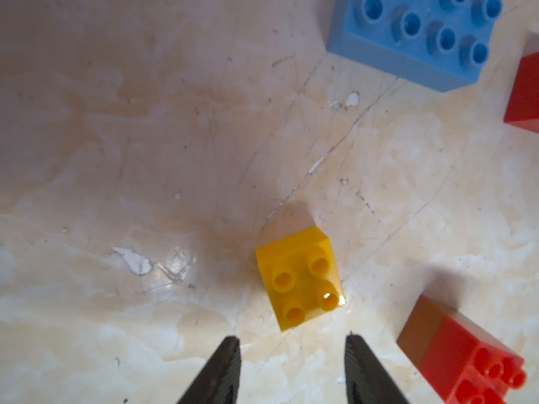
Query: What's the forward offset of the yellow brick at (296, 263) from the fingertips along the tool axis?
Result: I'd say 2.2cm.
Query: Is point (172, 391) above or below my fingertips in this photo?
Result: Point (172, 391) appears below the fingertips in the photo.
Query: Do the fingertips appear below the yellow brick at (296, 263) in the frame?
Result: Yes.
